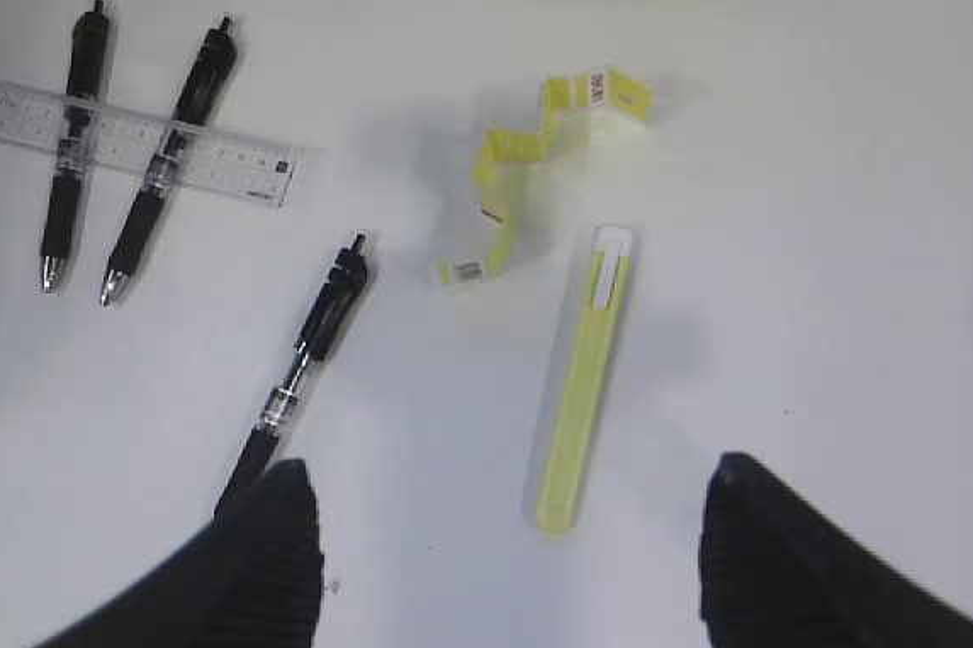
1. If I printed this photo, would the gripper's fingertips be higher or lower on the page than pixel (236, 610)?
Higher.
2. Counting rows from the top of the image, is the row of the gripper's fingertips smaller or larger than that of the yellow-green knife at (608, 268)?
Larger.
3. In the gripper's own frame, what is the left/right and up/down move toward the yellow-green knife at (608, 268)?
4.7 cm right; 5.6 cm down.
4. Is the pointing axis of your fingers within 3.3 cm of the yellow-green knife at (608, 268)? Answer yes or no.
No.
